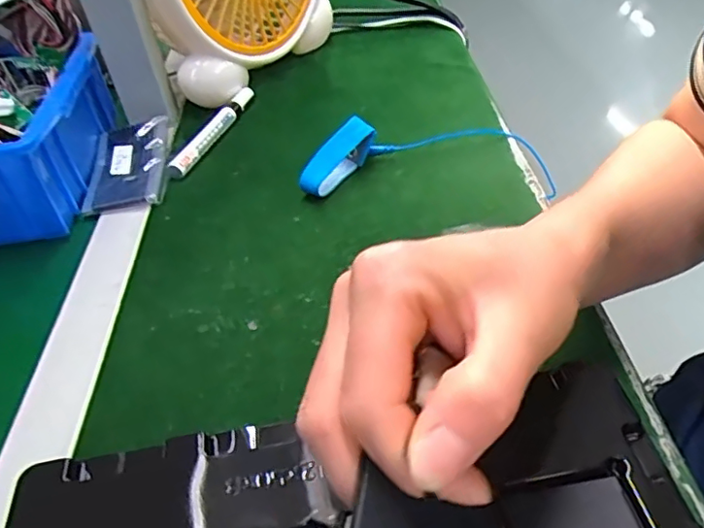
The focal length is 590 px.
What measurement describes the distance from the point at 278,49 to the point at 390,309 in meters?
0.500

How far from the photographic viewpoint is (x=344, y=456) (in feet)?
0.556

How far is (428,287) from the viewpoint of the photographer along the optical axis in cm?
17.7

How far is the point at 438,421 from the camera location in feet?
0.506

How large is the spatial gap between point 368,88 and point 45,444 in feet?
1.406

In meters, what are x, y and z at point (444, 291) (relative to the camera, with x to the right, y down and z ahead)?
(0.028, 0.008, 0.177)

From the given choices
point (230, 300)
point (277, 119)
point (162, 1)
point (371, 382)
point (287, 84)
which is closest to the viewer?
point (371, 382)

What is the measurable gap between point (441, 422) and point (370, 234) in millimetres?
270

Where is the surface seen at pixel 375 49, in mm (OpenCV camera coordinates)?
(26, -240, 655)

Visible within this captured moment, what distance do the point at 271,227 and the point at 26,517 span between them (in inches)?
9.41

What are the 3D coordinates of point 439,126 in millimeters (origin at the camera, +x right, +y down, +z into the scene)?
(78, -122, 519)

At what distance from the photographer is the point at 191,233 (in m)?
0.429

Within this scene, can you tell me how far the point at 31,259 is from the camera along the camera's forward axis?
0.483 m

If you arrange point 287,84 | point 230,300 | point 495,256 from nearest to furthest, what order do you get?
point 495,256 < point 230,300 < point 287,84

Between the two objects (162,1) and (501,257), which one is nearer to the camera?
(501,257)

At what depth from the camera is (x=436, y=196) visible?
0.447m

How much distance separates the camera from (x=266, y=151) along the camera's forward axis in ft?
1.680

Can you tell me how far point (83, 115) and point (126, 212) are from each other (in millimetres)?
116

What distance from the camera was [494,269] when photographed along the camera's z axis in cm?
18.3

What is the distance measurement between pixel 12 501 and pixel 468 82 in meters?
0.489

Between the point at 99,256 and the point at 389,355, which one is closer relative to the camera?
the point at 389,355

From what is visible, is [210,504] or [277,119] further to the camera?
[277,119]

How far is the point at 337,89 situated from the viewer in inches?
23.29
